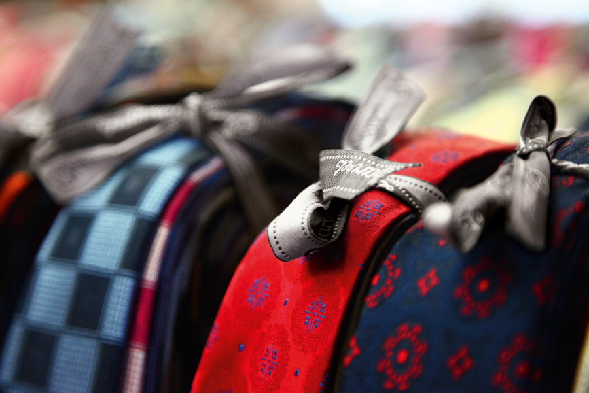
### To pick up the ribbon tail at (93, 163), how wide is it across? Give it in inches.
about 1 inch

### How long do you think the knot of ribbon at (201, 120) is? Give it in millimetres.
about 220 millimetres

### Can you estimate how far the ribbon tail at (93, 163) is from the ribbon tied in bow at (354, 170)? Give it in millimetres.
about 214 millimetres

